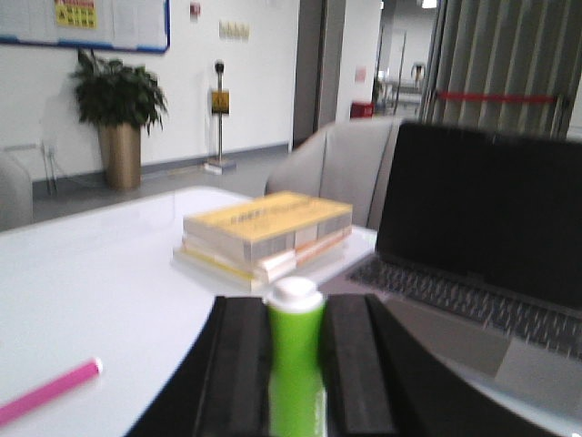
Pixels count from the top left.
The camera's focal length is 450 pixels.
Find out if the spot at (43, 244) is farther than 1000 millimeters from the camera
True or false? false
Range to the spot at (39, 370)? ~406 millimeters
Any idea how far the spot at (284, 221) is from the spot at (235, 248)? ~82 millimeters
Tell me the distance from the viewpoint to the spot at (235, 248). ~564 millimeters
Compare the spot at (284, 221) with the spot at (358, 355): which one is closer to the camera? the spot at (358, 355)
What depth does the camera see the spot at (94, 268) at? ~604 millimeters
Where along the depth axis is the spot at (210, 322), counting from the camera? ~101 millimeters
